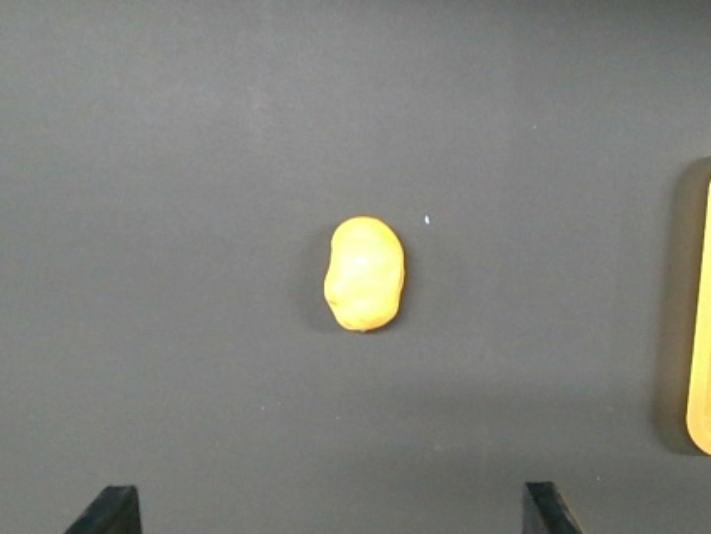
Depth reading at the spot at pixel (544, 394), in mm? 575 mm
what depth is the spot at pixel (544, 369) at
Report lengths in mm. 573 mm
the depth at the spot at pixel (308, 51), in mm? 560 mm
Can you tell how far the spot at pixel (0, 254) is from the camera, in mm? 585 mm
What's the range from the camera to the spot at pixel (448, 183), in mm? 564 mm
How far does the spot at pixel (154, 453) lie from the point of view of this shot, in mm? 594 mm
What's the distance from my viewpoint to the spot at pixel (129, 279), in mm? 582 mm
